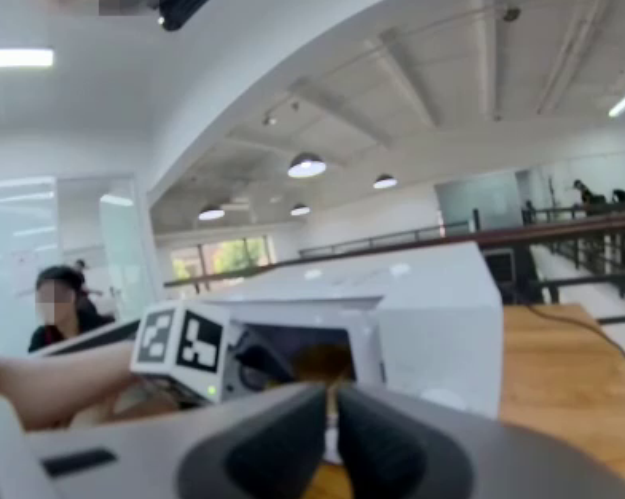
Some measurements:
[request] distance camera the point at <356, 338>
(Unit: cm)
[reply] Somewhere near 20.9 cm.
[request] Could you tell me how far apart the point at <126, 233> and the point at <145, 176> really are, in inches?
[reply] Roughly 28.9 in.
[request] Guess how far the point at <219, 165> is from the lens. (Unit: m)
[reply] About 4.975 m.
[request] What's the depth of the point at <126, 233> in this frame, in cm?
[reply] I'd say 253.9 cm.
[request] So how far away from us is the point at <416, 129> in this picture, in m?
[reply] Estimated at 4.815 m.
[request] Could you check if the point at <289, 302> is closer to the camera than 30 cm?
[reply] yes
